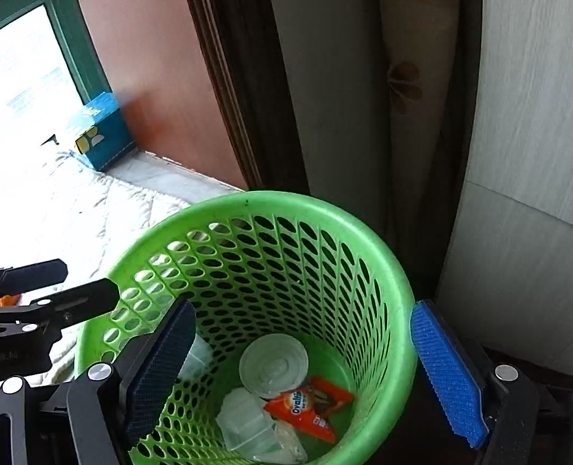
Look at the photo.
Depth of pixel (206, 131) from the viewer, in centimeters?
36.7 cm from the camera.
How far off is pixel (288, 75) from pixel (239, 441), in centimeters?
I'd say 43.5 cm.
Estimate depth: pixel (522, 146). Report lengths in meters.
That's 0.342 m.
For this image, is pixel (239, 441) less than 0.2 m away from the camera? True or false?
False
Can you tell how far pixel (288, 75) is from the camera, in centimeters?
It's 35.3 cm away.
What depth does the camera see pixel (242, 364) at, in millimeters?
That's 425 mm.
